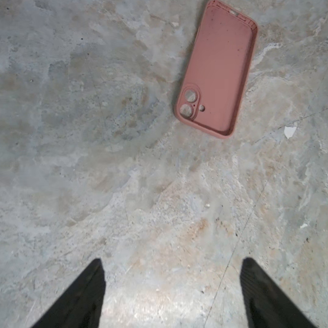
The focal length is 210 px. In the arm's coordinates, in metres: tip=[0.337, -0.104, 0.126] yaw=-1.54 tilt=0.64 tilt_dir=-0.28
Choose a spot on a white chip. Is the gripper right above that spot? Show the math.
White chip: pixel (290, 131)
Going straight down, the gripper lands at: (143, 220)
Offset right in the picture ≈ 0.189 m
Offset up in the picture ≈ 0.097 m
Picture right, in the arm's axes = (cos(yaw), sin(yaw)) = (cos(-1.54), sin(-1.54)) = (0.031, -1.000)
Picture up, in the arm's axes = (-sin(yaw), cos(yaw)) = (1.000, 0.031)
Move = offset right × picture right + offset up × picture up = 0.189 × (0.031, -1.000) + 0.097 × (1.000, 0.031) = (0.103, -0.186) m
Target = tip + move = (0.337, -0.104) + (0.103, -0.186) = (0.440, -0.290) m
Distance to move = √(0.103² + (-0.186)²) = 0.213 m
Lined up (within 0.02 m)? 0.213 ≥ 0.02, so no
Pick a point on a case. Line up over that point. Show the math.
Case: pixel (215, 66)
Going straight down, the gripper lands at: (143, 220)
Offset right in the picture ≈ 0.083 m
Offset up in the picture ≈ 0.165 m
Picture right, in the arm's axes = (cos(yaw), sin(yaw)) = (cos(-1.54), sin(-1.54)) = (0.031, -1.000)
Picture up, in the arm's axes = (-sin(yaw), cos(yaw)) = (1.000, 0.031)
Move = offset right × picture right + offset up × picture up = 0.083 × (0.031, -1.000) + 0.165 × (1.000, 0.031) = (0.168, -0.078) m
Target = tip + move = (0.337, -0.104) + (0.168, -0.078) = (0.505, -0.182) m
Distance to move = √(0.168² + (-0.078)²) = 0.185 m
Already lined up (within 0.02 m)? 0.185 ≥ 0.02, so no
